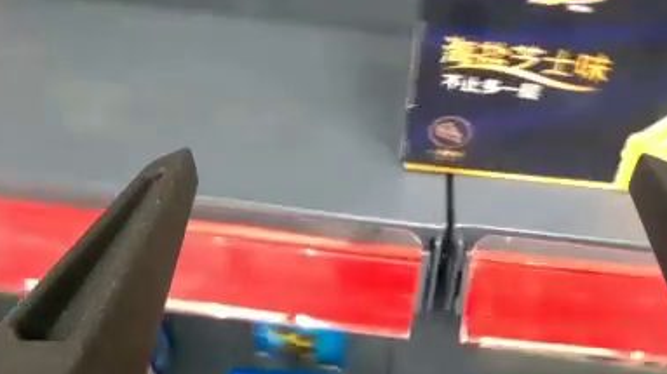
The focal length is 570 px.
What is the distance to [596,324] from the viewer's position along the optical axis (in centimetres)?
22.2

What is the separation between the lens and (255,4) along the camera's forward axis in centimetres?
33.2

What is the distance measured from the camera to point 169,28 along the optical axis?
31.6 cm

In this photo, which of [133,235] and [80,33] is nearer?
[133,235]

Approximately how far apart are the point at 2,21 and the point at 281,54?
15.3 cm

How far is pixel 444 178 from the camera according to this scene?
0.798 feet

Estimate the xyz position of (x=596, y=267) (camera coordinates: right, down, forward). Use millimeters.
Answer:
(103, 31, 216)

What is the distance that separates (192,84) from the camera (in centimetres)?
28.4

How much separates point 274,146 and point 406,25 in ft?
0.388

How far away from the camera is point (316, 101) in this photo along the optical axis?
0.904 ft

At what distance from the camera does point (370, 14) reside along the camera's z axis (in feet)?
1.070

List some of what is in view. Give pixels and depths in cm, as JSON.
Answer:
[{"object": "dark blue box", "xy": [641, 49], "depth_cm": 19.0}, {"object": "red strip", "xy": [258, 267], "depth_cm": 23.2}]

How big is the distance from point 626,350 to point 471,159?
101mm

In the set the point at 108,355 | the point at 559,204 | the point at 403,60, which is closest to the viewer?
the point at 108,355

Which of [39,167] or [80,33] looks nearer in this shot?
[39,167]

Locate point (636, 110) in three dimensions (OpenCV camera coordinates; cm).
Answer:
(11.5, -2.9, 20.8)

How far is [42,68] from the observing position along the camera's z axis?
0.292 m

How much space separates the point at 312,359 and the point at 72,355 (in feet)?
1.728
